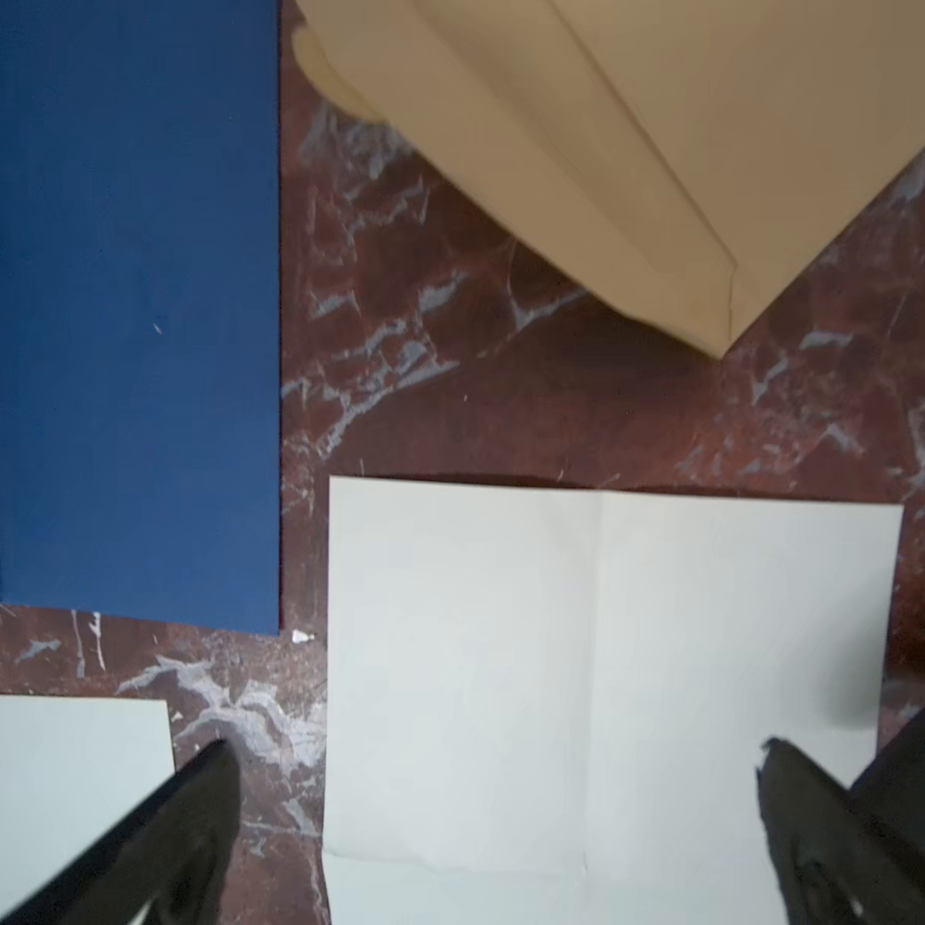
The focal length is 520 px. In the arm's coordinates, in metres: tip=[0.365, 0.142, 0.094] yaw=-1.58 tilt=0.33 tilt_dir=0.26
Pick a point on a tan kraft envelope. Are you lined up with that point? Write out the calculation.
Tan kraft envelope: at (674, 139)
Going straight down, the gripper lands at: (521, 588)
Offset right in the image: about 0.043 m
Offset up in the image: about 0.130 m
Image right, in the arm's axes = (cos(yaw), sin(yaw)) = (cos(-1.58), sin(-1.58)) = (-0.009, -1.000)
Image up, in the arm's axes = (-sin(yaw), cos(yaw)) = (1.000, -0.009)
Move = offset right * image right + offset up * image up = 0.043 * (-0.009, -1.000) + 0.130 * (1.000, -0.009) = (0.130, -0.044) m
Goal = tip + move = (0.365, 0.142) + (0.130, -0.044) = (0.495, 0.098) m
Length of the move = sqrt(0.130^2 + (-0.044)^2) = 0.137 m
Lined up (within 0.02 m)? 0.137 >= 0.02, so no
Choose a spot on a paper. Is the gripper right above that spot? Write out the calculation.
Paper: at (576, 650)
Going straight down, the gripper lands at: (521, 588)
Offset right in the image: about 0.019 m
Offset up in the image: about -0.020 m
Image right, in the arm's axes = (cos(yaw), sin(yaw)) = (cos(-1.58), sin(-1.58)) = (-0.009, -1.000)
Image up, in the arm's axes = (-sin(yaw), cos(yaw)) = (1.000, -0.009)
Move = offset right * image right + offset up * image up = 0.019 * (-0.009, -1.000) + (-0.020) * (1.000, -0.009) = (-0.020, -0.019) m
Goal = tip + move = (0.365, 0.142) + (-0.020, -0.019) = (0.345, 0.123) m
Length of the move = sqrt((-0.020)^2 + (-0.019)^2) = 0.028 m
Lined up (within 0.02 m)? 0.028 >= 0.02, so no
